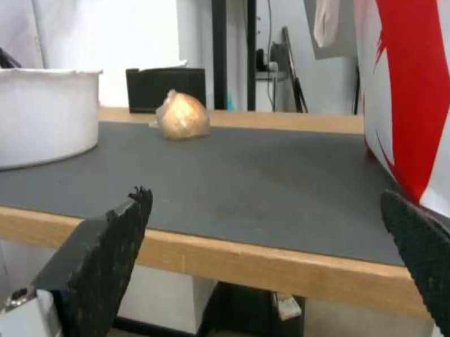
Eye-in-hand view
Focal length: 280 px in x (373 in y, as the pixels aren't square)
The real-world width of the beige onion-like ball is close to 0.093 metres.
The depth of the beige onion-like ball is 0.490 metres.
